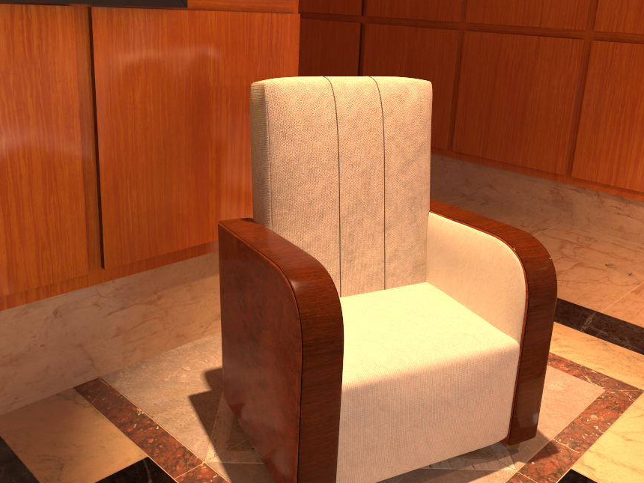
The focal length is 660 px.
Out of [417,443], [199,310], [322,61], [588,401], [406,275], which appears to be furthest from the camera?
[322,61]

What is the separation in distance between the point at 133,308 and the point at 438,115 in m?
2.70

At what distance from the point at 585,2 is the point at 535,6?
0.29m

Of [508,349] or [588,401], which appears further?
[588,401]

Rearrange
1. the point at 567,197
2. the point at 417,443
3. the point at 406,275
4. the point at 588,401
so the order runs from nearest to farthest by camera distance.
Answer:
the point at 417,443 → the point at 406,275 → the point at 588,401 → the point at 567,197

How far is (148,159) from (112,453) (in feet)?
2.71

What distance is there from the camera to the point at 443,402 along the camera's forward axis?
163 centimetres

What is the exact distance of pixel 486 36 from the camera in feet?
12.7

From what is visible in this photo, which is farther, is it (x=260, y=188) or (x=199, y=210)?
(x=199, y=210)

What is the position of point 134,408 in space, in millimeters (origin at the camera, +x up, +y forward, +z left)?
(-486, 1982, 547)

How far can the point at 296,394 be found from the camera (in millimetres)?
1450

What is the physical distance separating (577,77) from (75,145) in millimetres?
2779

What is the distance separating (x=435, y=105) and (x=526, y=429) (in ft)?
9.15

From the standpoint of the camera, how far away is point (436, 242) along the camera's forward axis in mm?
1965

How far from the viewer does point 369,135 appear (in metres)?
1.83

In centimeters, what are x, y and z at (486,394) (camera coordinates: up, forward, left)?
(-39, 170, -42)

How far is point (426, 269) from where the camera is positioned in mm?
2034

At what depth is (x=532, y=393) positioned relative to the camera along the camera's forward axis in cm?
179

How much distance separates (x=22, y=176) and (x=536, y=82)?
9.57 ft

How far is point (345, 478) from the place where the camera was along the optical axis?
1585 millimetres

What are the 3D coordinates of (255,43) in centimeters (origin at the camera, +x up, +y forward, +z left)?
(65, 215, 22)

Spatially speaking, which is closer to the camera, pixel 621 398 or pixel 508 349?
pixel 508 349

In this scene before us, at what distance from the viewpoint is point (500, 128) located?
395cm
